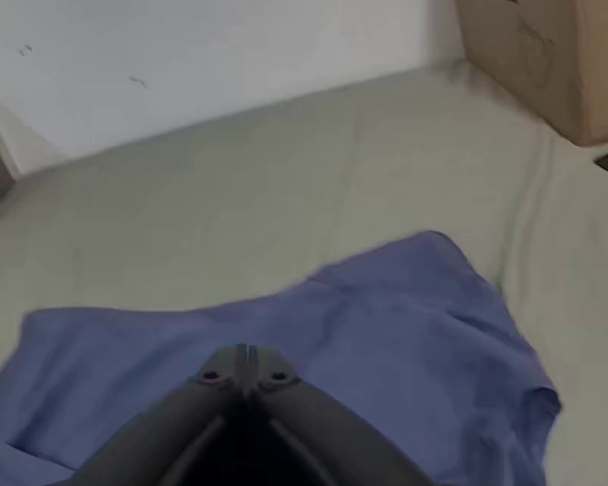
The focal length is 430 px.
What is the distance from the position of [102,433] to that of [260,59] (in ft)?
3.26

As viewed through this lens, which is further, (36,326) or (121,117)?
(121,117)

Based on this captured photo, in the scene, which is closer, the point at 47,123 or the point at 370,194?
the point at 370,194

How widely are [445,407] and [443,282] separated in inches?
5.64

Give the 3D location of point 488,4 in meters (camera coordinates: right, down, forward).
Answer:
(0.415, -0.489, 0.776)

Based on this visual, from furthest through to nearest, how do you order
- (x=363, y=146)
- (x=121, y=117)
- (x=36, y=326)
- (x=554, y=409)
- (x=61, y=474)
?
1. (x=121, y=117)
2. (x=363, y=146)
3. (x=36, y=326)
4. (x=61, y=474)
5. (x=554, y=409)

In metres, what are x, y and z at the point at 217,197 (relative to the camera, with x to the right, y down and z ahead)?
(-0.150, -0.078, 0.735)

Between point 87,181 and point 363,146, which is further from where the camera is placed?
point 87,181

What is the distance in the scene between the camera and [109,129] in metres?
1.20

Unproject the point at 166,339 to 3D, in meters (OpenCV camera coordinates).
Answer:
(-0.156, 0.116, 0.475)

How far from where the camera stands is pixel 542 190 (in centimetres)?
52.0

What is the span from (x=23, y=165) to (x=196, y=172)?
33.92 inches

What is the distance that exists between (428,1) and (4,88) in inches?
52.41

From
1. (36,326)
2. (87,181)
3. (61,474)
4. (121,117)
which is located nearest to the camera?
(61,474)

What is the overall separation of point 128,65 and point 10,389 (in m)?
0.96

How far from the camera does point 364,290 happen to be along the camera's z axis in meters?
0.47

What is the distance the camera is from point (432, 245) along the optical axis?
0.48 meters

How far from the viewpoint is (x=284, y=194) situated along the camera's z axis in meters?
0.69

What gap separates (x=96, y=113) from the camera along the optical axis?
116.1 centimetres

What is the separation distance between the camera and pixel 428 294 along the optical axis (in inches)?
17.17

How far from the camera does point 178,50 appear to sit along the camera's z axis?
105.9 cm

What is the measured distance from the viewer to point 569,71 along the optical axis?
21.59 inches

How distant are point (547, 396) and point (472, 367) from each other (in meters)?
0.07
